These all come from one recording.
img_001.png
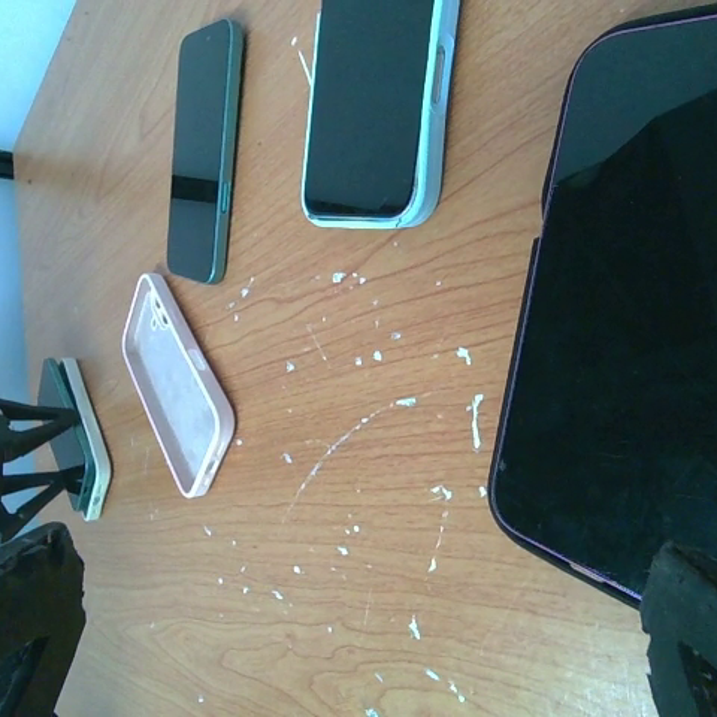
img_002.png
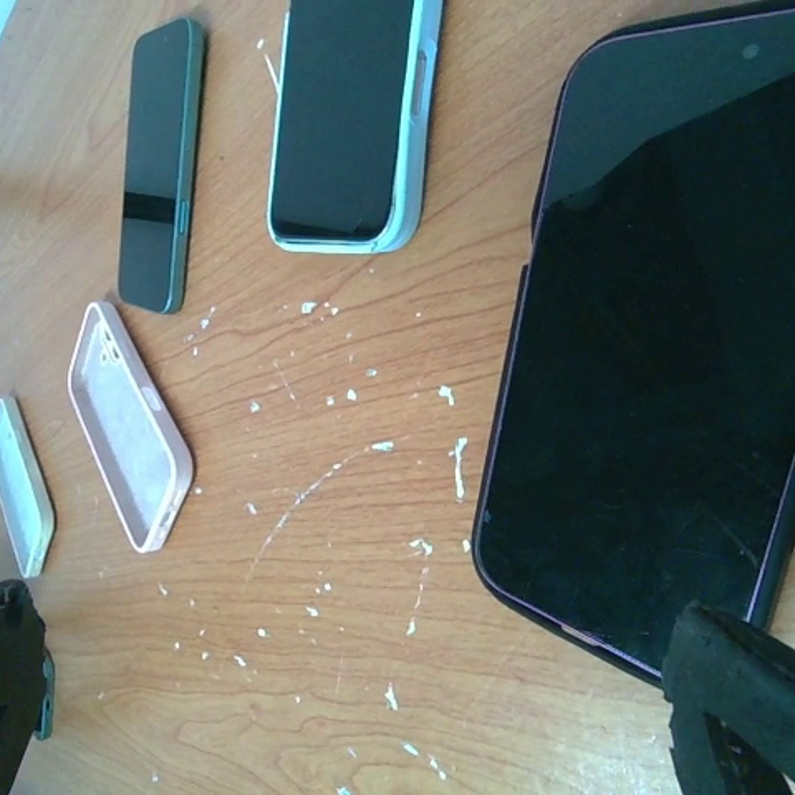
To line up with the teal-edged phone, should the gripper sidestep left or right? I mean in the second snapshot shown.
Left
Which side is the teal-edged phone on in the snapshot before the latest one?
Left
